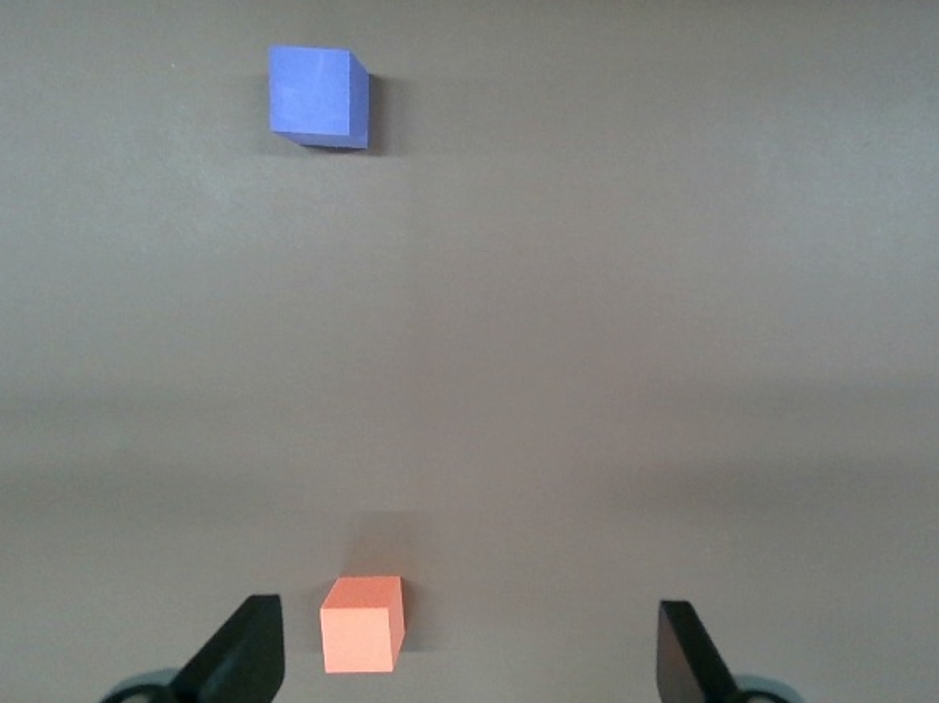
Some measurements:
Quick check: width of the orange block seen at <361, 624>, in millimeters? Maybe 79 millimeters.
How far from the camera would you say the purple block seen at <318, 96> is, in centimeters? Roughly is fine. It's about 47 centimeters away.
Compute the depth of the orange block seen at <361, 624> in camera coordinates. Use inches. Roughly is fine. It's 22 inches away.
